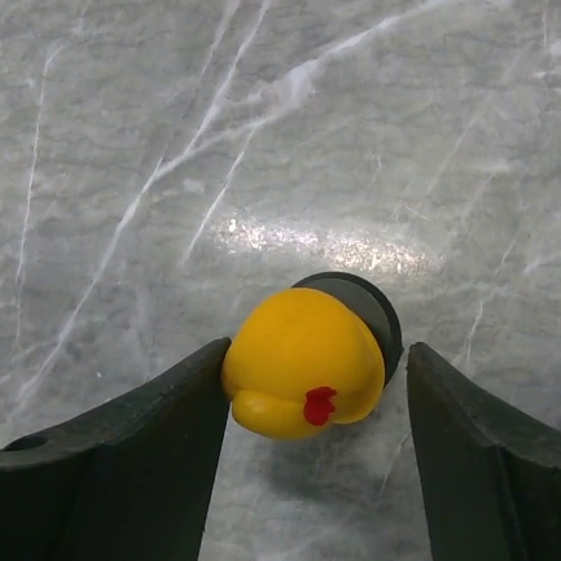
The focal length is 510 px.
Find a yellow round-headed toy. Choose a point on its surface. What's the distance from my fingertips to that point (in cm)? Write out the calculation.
Where the fingertips would meet: at (316, 356), depth ≈ 14.9 cm
Yellow round-headed toy: at (312, 359), depth ≈ 12.0 cm
Forward = object depth − fingertip depth = 12.0 − 14.9 = -2.9 cm
Right of the fingertips ≈ 0.0 cm
Down from the fingertips ≈ -0.3 cm
Total distance = √(forward² + right² + down²) = √((-2.9)² + 0.0² + (-0.3)²) = 2.9 cm
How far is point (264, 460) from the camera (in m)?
0.18
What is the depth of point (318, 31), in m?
0.19
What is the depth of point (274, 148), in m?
0.19
